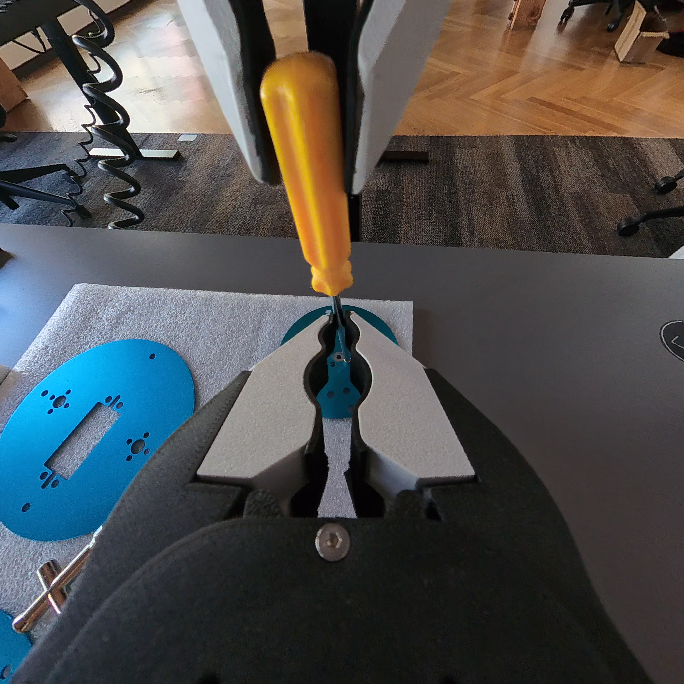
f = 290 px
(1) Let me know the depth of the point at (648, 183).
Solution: Somewhere near 134.3 centimetres.
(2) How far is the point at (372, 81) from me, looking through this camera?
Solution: Looks like 5.7 centimetres.
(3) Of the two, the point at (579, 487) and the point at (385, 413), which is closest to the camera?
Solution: The point at (385, 413) is nearer.
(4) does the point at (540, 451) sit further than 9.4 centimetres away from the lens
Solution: Yes
